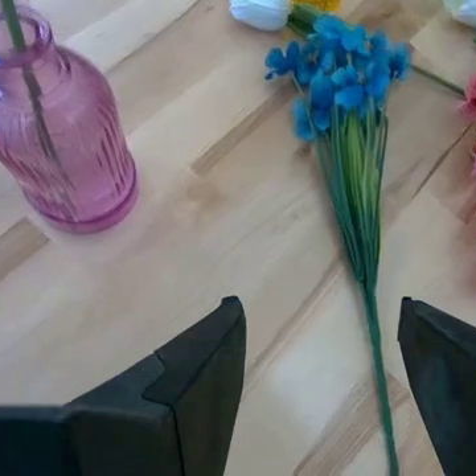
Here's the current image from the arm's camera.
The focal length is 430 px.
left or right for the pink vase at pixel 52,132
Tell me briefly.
The lateral correction needed for the pink vase at pixel 52,132 is to the left.
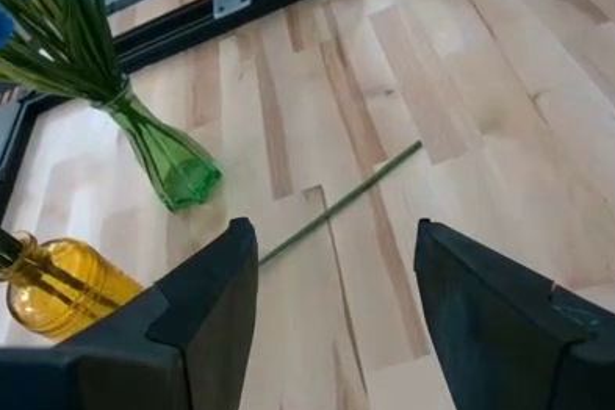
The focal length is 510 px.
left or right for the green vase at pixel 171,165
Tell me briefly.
The lateral correction needed for the green vase at pixel 171,165 is to the left.
